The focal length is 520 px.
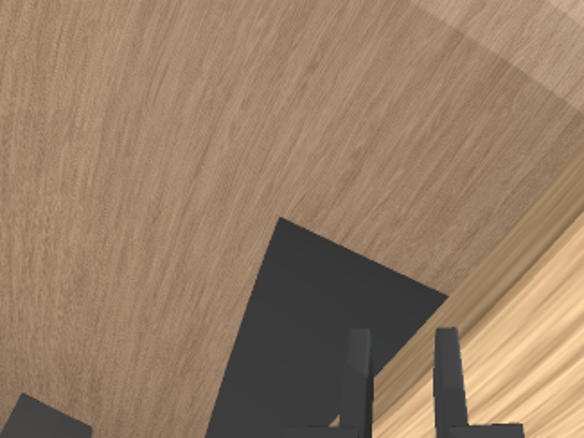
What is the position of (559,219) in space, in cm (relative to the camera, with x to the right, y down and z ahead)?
(7.8, 0.0, 13.7)

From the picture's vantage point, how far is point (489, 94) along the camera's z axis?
2.854ft

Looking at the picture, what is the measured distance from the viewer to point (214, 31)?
0.911m

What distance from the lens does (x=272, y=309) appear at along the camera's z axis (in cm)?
91.1

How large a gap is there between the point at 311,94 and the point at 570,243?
2.788ft

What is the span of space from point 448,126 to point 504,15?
0.236 m

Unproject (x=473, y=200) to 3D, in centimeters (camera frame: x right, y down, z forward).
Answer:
(36.6, -4.0, 100.0)

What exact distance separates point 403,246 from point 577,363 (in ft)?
3.129

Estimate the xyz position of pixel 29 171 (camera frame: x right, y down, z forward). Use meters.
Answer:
(-0.661, -0.122, 1.187)

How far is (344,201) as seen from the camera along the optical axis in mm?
1065

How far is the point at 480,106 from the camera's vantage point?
888mm

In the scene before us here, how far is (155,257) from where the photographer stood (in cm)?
126.1

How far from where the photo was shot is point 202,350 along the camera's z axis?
1438mm

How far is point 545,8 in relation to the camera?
0.757 metres

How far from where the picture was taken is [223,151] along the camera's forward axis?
1053 mm
